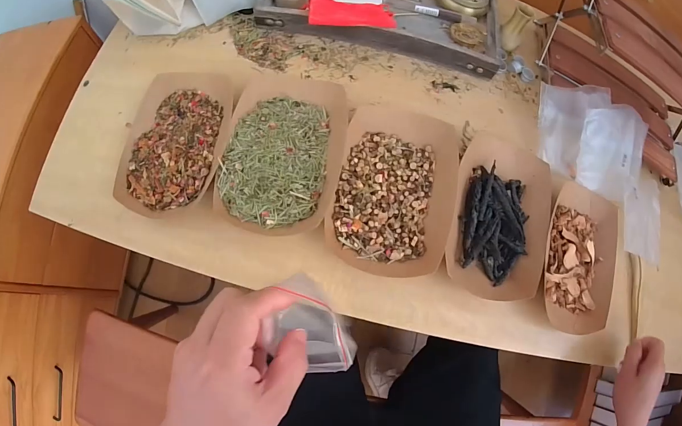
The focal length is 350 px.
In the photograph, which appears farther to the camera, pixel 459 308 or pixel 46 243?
pixel 46 243

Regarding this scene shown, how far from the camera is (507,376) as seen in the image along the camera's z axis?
919 mm

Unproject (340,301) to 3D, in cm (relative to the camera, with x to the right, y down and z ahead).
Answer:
(0.0, 8.7, 34.0)

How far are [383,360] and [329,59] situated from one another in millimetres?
837

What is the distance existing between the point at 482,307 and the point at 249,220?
0.26 meters

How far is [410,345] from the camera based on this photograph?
1007 millimetres

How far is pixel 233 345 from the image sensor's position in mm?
174

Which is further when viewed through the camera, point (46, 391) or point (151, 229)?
point (46, 391)

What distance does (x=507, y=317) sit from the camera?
345 mm

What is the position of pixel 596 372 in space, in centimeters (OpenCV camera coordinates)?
(76.0, 44.4, 74.6)

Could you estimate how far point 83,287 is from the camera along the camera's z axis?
757mm

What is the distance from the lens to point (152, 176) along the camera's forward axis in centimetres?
33.3

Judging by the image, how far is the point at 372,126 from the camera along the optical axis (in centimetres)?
38.0

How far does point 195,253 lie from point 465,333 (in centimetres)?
30.1

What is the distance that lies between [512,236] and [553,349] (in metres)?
0.15

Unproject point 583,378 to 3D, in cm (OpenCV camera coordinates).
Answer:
(71.8, 46.2, 75.5)

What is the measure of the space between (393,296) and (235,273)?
0.16 metres

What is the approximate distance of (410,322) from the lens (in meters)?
0.34

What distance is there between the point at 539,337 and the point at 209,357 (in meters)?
0.36

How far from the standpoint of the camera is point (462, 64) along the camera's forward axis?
393 mm

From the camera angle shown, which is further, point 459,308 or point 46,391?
point 46,391
